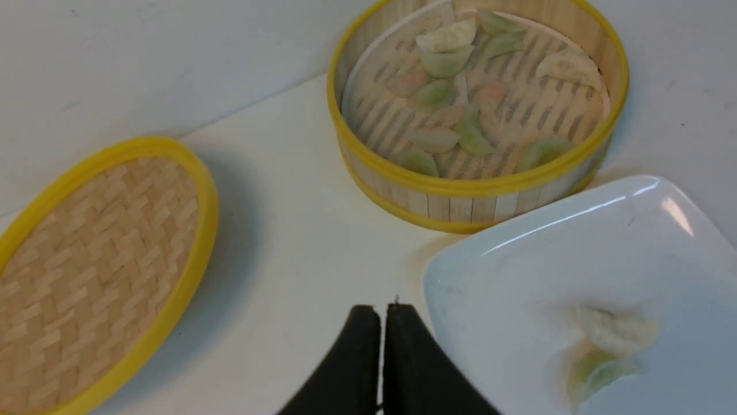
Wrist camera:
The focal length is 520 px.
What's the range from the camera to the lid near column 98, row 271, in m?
Roughly 0.459 metres.

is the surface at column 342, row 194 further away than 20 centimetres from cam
yep

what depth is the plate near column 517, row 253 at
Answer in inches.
I'd estimate 16.9 inches.

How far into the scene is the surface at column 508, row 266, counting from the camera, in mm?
Roughly 426 millimetres from the viewpoint.

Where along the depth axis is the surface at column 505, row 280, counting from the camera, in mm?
420 millimetres.

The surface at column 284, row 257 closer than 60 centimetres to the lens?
yep

